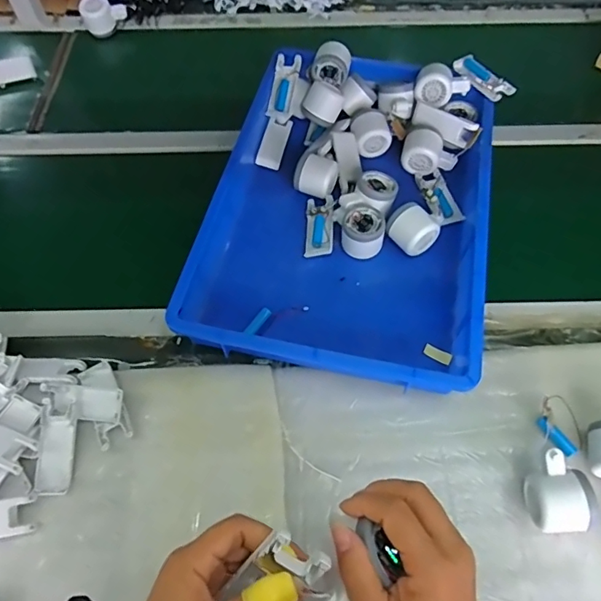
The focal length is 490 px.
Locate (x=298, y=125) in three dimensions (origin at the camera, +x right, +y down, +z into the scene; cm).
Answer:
(-0.3, -29.3, 81.6)

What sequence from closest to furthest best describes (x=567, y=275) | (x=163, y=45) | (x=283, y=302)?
(x=283, y=302)
(x=567, y=275)
(x=163, y=45)

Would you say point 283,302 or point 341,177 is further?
point 341,177

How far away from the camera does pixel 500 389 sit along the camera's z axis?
1.940 ft

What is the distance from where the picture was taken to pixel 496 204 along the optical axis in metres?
0.797

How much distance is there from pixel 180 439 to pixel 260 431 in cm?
9.4

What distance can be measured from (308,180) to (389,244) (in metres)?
0.153

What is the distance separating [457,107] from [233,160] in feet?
1.205

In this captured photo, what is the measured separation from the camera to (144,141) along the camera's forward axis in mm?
820

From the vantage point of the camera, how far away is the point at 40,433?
0.556m

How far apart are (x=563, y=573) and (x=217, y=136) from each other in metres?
0.758

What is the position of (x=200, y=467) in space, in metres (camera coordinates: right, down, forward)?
(-0.115, 0.192, 0.559)

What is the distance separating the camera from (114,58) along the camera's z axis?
3.272ft

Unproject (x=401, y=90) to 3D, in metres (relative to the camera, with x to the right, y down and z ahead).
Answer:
(0.161, -0.335, 0.778)

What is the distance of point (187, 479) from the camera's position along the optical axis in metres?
0.554

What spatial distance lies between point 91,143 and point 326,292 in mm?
488

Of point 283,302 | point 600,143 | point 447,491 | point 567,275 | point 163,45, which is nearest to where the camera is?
point 447,491

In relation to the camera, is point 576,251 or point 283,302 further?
point 576,251

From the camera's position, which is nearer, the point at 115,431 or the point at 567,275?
the point at 115,431

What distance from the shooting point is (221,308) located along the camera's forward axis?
64.1 cm

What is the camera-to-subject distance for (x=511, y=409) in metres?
0.577

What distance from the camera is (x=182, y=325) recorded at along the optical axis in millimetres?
575

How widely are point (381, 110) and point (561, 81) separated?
1.415 ft
